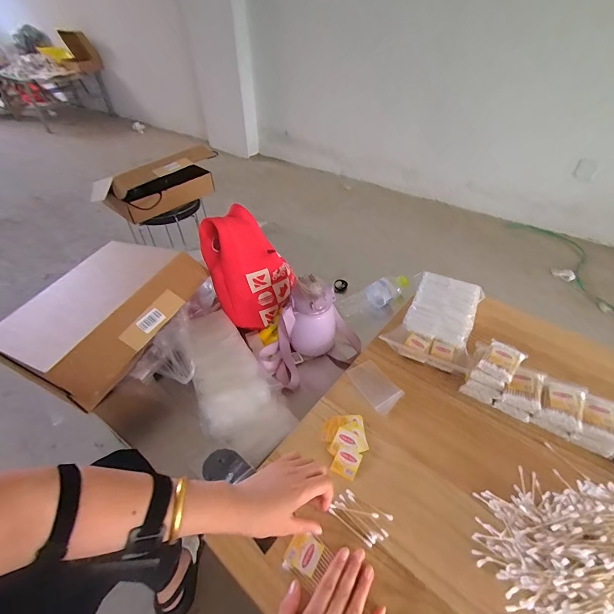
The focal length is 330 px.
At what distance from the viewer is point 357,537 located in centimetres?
46.5

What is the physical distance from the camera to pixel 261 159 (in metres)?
2.404

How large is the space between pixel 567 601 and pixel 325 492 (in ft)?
0.927

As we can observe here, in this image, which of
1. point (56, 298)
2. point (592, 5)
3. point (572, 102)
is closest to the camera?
point (56, 298)

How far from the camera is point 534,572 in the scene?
1.299ft

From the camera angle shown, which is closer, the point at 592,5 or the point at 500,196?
the point at 592,5

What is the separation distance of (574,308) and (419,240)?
866 millimetres

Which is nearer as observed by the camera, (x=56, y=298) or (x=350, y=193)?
(x=56, y=298)

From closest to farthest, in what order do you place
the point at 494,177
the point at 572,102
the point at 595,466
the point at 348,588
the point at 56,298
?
the point at 348,588, the point at 595,466, the point at 56,298, the point at 572,102, the point at 494,177

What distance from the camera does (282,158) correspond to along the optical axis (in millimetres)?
2467

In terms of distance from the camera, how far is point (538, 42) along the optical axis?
1.594m

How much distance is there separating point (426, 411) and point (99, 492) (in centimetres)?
50.2

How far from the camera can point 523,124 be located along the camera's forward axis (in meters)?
1.853

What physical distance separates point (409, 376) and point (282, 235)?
2.232ft

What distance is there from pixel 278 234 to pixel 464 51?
1432 mm

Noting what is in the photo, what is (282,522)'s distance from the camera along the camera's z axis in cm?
40.4

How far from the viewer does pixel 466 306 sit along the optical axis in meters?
0.699

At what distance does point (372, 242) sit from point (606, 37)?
4.627 ft

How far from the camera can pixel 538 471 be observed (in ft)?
1.718

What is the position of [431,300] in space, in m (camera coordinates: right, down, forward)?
(0.267, -0.014, 0.717)

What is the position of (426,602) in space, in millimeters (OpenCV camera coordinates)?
(149, 365, 414)

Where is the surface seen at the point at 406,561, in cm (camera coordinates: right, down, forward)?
(13.3, 34.0, 44.6)
